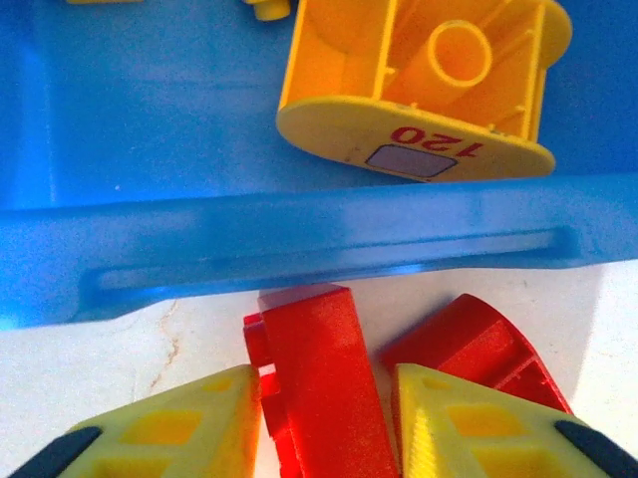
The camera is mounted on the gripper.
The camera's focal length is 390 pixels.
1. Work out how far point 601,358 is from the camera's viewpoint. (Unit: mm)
about 128 mm
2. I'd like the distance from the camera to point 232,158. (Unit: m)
about 0.106 m
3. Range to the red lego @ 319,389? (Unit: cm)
about 8.0 cm
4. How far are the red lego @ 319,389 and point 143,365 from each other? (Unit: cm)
about 5.1 cm
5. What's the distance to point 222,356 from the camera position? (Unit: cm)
about 10.5 cm
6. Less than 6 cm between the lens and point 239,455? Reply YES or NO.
NO
